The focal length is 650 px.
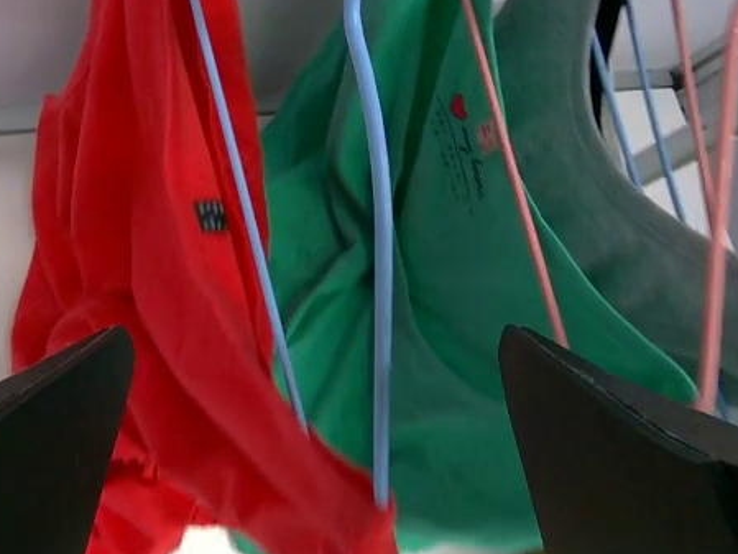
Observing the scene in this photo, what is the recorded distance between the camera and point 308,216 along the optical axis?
460 millimetres

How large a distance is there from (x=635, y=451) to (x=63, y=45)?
18.87 inches

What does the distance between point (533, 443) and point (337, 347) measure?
31.4 centimetres

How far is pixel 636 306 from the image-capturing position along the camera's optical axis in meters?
0.32

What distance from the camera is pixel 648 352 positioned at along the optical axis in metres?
0.25

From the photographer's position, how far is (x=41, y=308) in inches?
16.96

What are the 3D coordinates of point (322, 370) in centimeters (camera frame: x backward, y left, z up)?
(-44.3, 3.2, -6.4)

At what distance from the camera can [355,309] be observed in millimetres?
437

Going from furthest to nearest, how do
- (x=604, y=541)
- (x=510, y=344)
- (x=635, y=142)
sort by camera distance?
(x=635, y=142), (x=510, y=344), (x=604, y=541)

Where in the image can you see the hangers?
(383, 273)

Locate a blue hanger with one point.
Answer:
[239, 175]

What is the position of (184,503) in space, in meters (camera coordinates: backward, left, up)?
(-0.384, 0.111, -0.137)

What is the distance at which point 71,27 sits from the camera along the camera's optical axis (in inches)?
17.01

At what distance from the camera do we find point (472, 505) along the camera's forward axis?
1.065 ft

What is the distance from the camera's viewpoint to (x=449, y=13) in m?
0.32

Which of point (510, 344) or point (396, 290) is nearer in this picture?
point (510, 344)

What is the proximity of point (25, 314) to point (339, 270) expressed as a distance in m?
0.22

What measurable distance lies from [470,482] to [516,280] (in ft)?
0.34

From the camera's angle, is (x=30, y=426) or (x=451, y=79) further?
(x=451, y=79)
